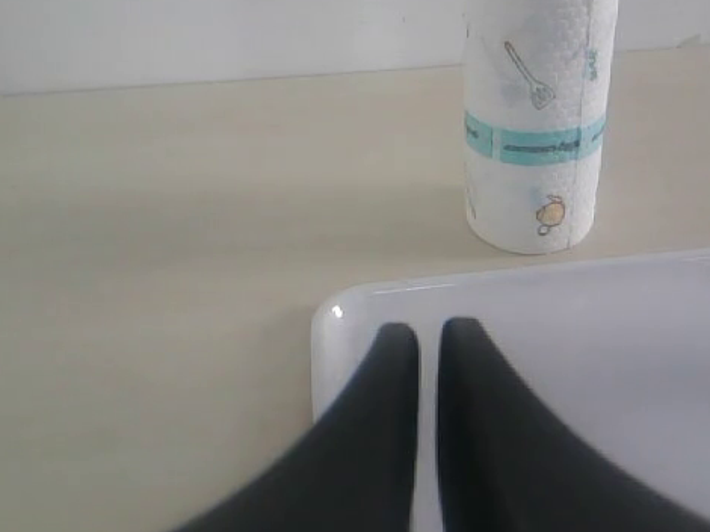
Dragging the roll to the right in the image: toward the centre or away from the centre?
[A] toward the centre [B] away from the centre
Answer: B
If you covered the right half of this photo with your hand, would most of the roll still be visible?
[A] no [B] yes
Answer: A
